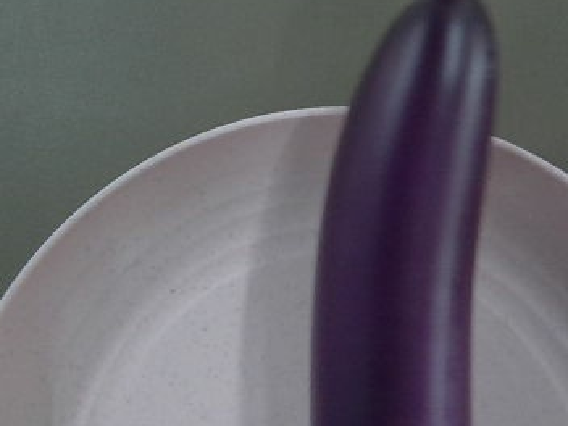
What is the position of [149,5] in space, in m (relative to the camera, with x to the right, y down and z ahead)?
(-0.051, -0.078, 0.282)

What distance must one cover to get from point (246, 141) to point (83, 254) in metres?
0.06

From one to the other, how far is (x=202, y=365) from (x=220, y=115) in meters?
0.09

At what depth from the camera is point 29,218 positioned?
272 mm

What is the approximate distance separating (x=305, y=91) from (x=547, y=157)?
0.274ft

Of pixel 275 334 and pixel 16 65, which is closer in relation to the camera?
pixel 275 334

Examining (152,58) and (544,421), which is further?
(152,58)

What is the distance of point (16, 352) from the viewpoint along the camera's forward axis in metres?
0.23

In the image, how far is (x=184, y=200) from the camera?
0.766 ft

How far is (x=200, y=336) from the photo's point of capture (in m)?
0.24

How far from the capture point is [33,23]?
29.2 cm

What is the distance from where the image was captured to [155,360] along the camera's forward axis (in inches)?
9.42

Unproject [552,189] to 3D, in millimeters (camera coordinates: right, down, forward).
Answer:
(75, -7, 208)

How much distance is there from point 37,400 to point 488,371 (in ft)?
0.44

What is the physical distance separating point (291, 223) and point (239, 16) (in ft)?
0.27

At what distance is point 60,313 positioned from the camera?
0.764 feet

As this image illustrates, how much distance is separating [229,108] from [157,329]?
0.262 ft

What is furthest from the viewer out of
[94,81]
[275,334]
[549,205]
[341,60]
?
[94,81]

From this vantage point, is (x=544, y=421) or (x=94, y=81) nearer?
(x=544, y=421)

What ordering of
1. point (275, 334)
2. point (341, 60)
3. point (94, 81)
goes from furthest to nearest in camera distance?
point (94, 81)
point (341, 60)
point (275, 334)

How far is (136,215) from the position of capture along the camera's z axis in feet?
0.76

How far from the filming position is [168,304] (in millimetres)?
241

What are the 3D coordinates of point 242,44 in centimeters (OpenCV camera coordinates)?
(-1.5, -6.1, 26.9)
